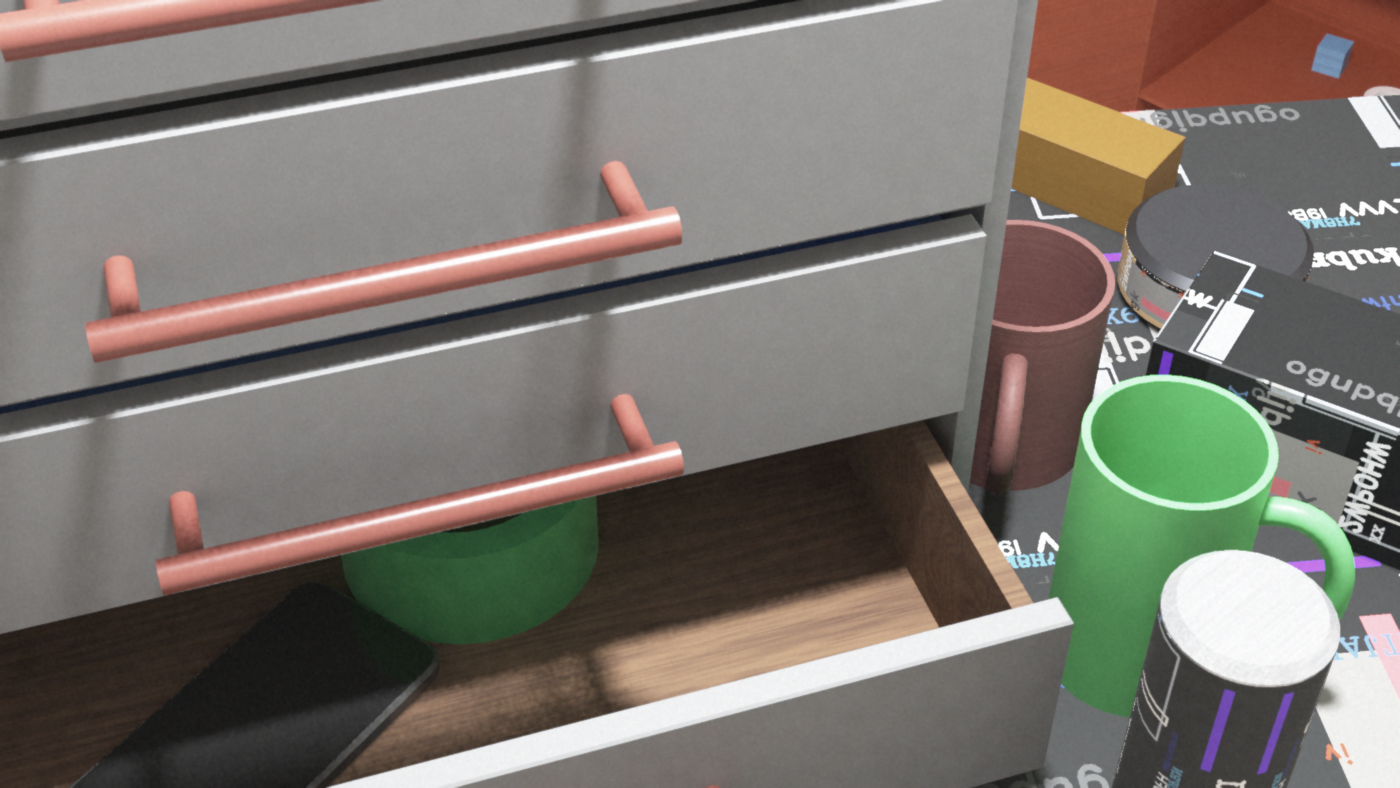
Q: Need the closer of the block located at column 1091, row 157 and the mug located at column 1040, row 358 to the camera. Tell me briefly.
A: That's the mug.
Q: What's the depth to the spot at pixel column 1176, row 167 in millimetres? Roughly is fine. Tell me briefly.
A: I'd say 914 mm.
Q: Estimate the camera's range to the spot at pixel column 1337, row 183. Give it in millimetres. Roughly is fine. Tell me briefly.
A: Somewhere near 939 mm.
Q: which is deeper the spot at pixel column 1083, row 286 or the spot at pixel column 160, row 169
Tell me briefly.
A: Probably the spot at pixel column 1083, row 286.
